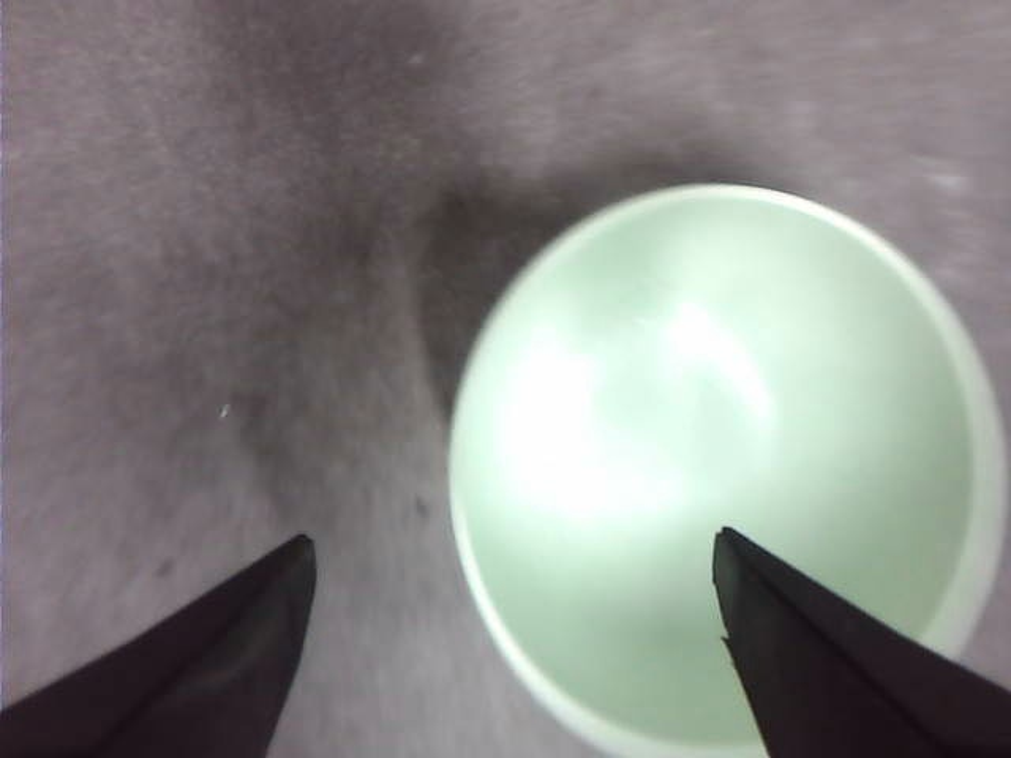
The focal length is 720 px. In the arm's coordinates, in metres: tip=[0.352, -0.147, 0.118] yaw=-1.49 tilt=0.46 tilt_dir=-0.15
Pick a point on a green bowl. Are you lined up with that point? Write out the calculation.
Green bowl: pixel (717, 356)
Spot straight below the gripper: (497, 519)
Offset right in the picture ≈ 0.071 m
Offset up in the picture ≈ 0.044 m
Picture right, in the arm's axes = (cos(yaw), sin(yaw)) = (cos(-1.49), sin(-1.49)) = (0.081, -0.997)
Picture up, in the arm's axes = (-sin(yaw), cos(yaw)) = (0.997, 0.081)
Move = offset right × picture right + offset up × picture up = 0.071 × (0.081, -0.997) + 0.044 × (0.997, 0.081) = (0.050, -0.067) m
New position = tip + move = (0.352, -0.147) + (0.050, -0.067) = (0.402, -0.214) m
Distance to move = √(0.050² + (-0.067)²) = 0.084 m
Lined up (within 0.02 m)? 0.084 ≥ 0.02, so no
